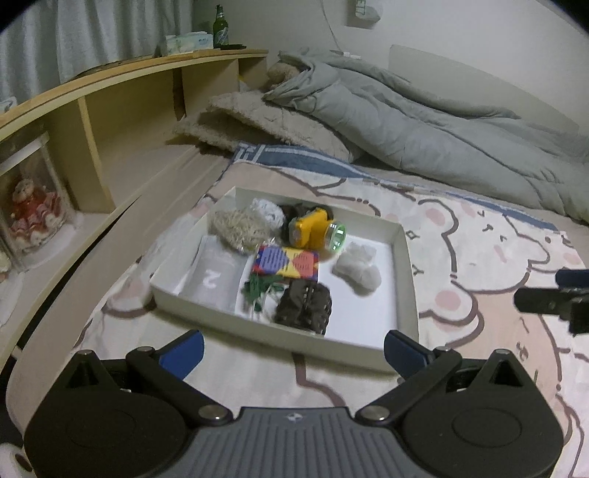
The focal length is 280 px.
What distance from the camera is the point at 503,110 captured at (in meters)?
0.782

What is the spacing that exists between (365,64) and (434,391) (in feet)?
3.464

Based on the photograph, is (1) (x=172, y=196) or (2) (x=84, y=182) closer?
(2) (x=84, y=182)

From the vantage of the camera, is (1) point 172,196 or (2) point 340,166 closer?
(1) point 172,196

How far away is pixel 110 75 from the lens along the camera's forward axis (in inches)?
12.84

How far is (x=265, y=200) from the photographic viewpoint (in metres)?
0.472

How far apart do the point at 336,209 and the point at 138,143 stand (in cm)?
73.2

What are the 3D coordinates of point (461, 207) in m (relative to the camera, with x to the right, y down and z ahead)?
(0.381, -0.142, 0.536)

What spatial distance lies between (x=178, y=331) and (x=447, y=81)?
134.8 cm

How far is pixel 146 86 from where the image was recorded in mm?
680

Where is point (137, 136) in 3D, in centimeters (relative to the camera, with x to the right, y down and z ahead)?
(-52.3, -44.6, 73.8)

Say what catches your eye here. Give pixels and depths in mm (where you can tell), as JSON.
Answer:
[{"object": "shallow white box", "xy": [407, 272], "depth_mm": 375}, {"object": "beige pillow", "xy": [265, 121], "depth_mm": 620}, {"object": "wooden shelf", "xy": [122, 110], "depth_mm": 623}, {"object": "grey duvet", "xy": [423, 125], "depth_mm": 711}, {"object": "white crumpled wad", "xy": [359, 267], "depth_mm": 381}, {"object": "clear case", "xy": [31, 210]}]

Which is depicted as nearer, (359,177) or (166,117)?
(359,177)

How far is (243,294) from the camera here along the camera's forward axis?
14.05 inches

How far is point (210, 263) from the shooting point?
35.7 cm

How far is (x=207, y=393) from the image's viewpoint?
25.5cm

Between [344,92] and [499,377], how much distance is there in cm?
78.2

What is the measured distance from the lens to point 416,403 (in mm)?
64
